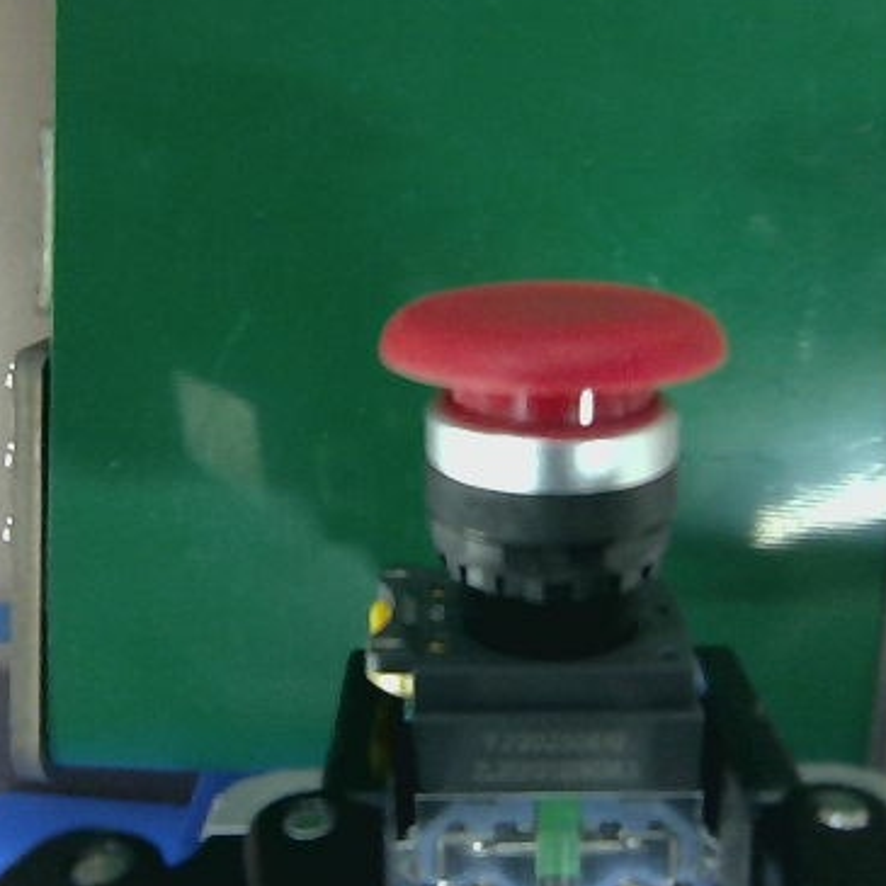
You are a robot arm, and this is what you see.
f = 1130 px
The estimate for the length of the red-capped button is 1.7in.
